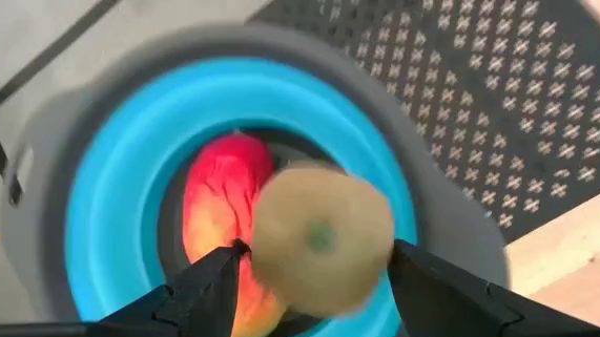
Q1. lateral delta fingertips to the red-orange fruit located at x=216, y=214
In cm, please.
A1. Roughly 4.4 cm left for the red-orange fruit located at x=216, y=214.

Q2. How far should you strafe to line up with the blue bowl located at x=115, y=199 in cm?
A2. Just about 10.8 cm left.

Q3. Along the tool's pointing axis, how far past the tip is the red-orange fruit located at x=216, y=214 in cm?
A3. 7.1 cm forward.

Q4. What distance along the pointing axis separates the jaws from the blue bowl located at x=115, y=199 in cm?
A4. Around 9.0 cm to go.

